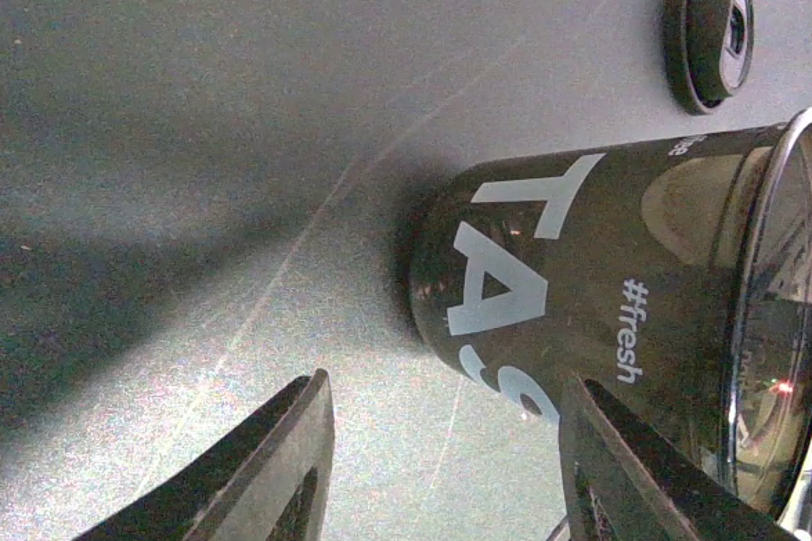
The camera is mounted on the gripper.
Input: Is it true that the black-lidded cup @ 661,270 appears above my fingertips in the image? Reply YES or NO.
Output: YES.
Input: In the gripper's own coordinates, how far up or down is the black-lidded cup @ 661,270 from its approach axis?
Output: Up: 0.9 inches.
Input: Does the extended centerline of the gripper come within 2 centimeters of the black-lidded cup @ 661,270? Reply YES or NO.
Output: NO
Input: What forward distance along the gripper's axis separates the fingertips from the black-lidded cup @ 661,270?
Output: Approx. 0.3 inches.
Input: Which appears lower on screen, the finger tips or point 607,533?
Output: Point 607,533.
